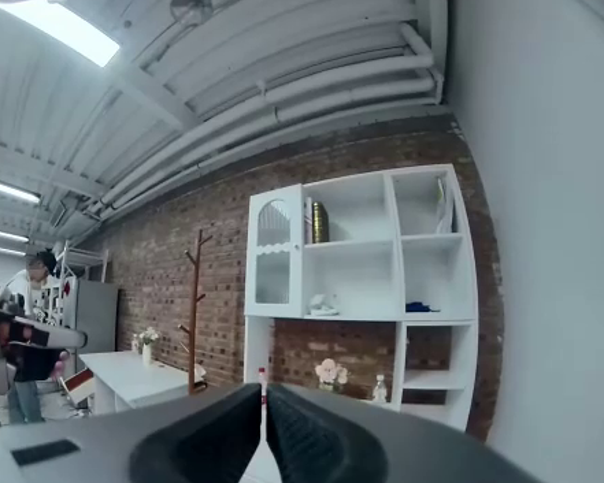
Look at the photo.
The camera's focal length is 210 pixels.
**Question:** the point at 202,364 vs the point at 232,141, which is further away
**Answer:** The point at 232,141, it's more distant.

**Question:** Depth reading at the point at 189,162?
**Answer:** I'd estimate 1.65 m.

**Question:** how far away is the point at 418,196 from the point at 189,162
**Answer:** Looks like 1.74 m.

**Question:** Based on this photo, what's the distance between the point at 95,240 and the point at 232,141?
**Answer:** 3.57 m

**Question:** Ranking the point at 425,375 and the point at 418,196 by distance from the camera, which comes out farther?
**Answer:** Farther: the point at 418,196

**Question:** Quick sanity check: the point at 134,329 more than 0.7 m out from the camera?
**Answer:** Yes

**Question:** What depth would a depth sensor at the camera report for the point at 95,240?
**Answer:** It's roughly 2.75 m from the lens.

